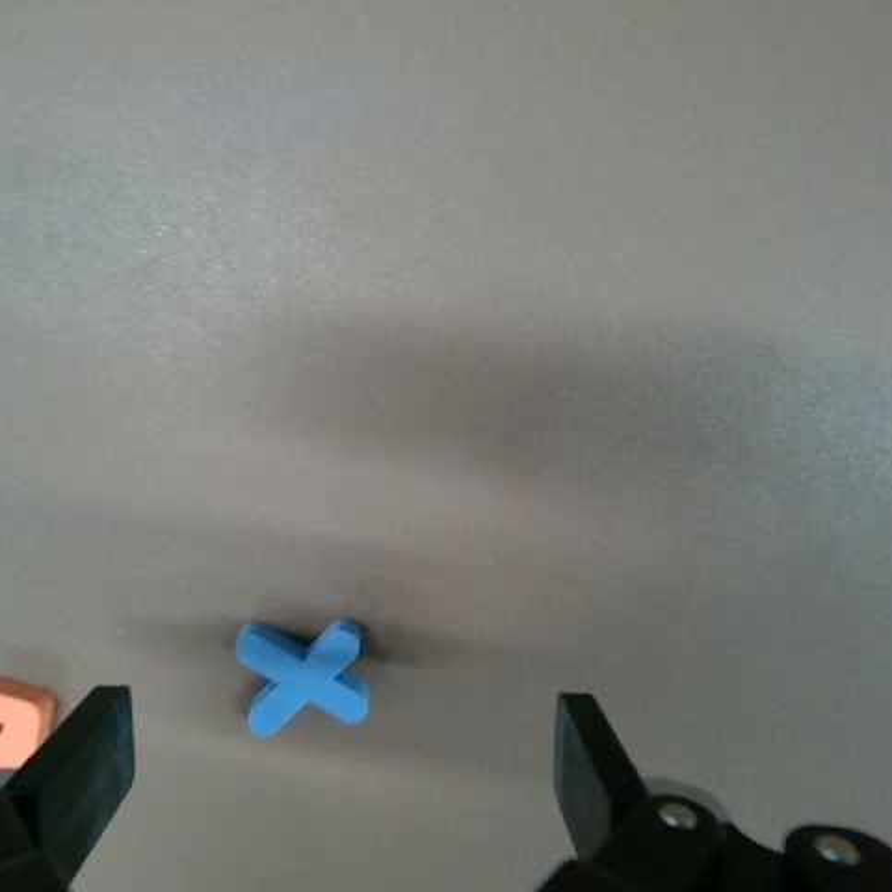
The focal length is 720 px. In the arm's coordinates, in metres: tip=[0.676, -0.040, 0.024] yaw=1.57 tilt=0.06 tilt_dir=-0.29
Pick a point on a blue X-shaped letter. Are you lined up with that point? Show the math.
Blue X-shaped letter: pixel (305, 675)
Where the gripper would land: (352, 682)
Offset right in the picture ~ -0.012 m
Offset up in the picture ~ 0.002 m
Picture right, in the arm's axes = (cos(yaw), sin(yaw)) = (cos(1.57), sin(1.57)) = (0.001, 1.000)
Picture up, in the arm's axes = (-sin(yaw), cos(yaw)) = (-1.000, 0.001)
Move = offset right * picture right + offset up * picture up = -0.012 * (0.001, 1.000) + 0.002 * (-1.000, 0.001) = (-0.002, -0.012) m
Goal = tip + move = (0.676, -0.040) + (-0.002, -0.012) = (0.674, -0.052) m
Distance to move = sqrt((-0.002)**2 + (-0.012)**2) = 0.012 m
Lined up (within 0.02 m)? 0.012 < 0.02, so yes
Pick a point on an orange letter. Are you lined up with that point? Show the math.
Orange letter: pixel (0, 721)
Where the gripper would land: (352, 682)
Offset right in the picture ~ -0.094 m
Offset up in the picture ~ -0.011 m
Picture right, in the arm's axes = (cos(yaw), sin(yaw)) = (cos(1.57), sin(1.57)) = (0.001, 1.000)
Picture up, in the arm's axes = (-sin(yaw), cos(yaw)) = (-1.000, 0.001)
Move = offset right * picture right + offset up * picture up = -0.094 * (0.001, 1.000) + (-0.011) * (-1.000, 0.001) = (0.011, -0.094) m
Goal = tip + move = (0.676, -0.040) + (0.011, -0.094) = (0.687, -0.134) m
Distance to move = sqrt(0.011**2 + (-0.094)**2) = 0.095 m
Lined up (within 0.02 m)? 0.095 >= 0.02, so no
